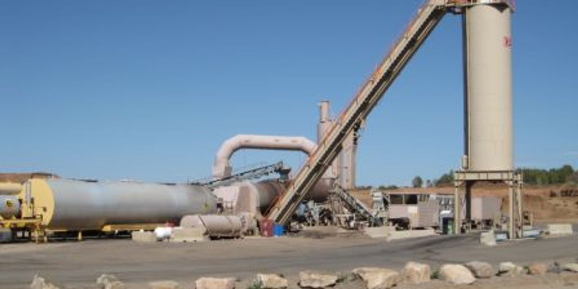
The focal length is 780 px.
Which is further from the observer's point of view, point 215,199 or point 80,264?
point 215,199

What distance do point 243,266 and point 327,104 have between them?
148 feet

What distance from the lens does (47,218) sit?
137 feet

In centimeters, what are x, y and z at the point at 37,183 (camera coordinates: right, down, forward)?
(-1364, 211, 4225)

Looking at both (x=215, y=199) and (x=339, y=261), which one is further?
(x=215, y=199)

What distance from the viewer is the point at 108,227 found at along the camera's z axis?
1764 inches

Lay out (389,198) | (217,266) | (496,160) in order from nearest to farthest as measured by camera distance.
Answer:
(217,266), (496,160), (389,198)

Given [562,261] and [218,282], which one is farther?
[562,261]

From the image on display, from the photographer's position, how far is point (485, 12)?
47938 millimetres

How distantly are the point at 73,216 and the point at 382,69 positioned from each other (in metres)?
20.3

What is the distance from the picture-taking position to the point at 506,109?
48.0 meters

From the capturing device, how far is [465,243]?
4100 centimetres

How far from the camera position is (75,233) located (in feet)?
147

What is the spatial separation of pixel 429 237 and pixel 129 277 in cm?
2794

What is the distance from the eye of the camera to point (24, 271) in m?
25.1

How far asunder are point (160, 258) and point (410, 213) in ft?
102

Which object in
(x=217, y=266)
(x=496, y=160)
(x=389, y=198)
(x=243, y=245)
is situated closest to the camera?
(x=217, y=266)

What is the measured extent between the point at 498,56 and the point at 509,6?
10.7 ft

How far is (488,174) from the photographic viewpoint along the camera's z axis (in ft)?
159

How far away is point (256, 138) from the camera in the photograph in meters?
67.1

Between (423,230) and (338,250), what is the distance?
17812 mm

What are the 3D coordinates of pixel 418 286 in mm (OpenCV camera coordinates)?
(3356, 3681, 20141)

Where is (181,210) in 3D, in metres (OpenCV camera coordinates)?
(-6.79, 4.15, 49.00)
